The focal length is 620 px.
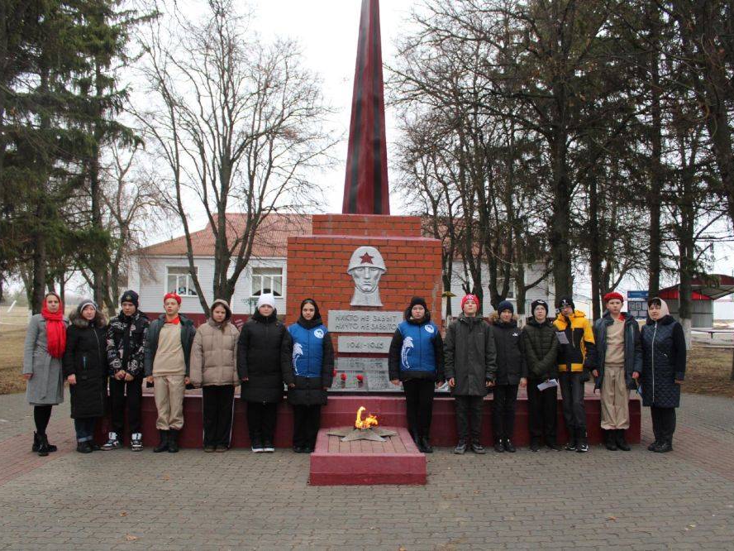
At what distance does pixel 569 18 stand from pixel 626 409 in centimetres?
887

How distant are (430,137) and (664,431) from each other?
7753 millimetres

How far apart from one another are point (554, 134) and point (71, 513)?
1160 cm

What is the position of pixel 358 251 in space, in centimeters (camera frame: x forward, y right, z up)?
(676, -9, 26)

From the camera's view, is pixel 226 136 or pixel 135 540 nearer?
pixel 135 540

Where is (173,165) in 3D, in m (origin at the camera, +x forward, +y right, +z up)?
(21.36, -6.66, 3.81)

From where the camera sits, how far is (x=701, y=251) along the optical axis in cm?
1647

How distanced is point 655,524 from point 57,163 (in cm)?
1566

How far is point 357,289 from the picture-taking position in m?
6.73

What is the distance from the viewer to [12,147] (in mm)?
12078

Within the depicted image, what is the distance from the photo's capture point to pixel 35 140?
885cm

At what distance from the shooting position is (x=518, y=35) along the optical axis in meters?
12.5

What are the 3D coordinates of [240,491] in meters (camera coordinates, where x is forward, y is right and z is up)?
(4.85, -0.99, -1.69)

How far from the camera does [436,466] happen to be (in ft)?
18.4

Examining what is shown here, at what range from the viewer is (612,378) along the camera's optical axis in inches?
251

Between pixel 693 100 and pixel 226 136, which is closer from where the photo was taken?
pixel 693 100

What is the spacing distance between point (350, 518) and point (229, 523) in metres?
0.82

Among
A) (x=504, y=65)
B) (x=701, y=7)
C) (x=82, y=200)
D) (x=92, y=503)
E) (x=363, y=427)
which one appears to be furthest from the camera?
(x=82, y=200)

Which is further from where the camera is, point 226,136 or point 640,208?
point 226,136

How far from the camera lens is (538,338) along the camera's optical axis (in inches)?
248

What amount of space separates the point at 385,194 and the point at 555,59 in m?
5.68

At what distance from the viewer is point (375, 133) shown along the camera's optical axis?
25.2 feet

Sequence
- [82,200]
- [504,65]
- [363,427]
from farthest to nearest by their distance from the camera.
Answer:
[82,200], [504,65], [363,427]
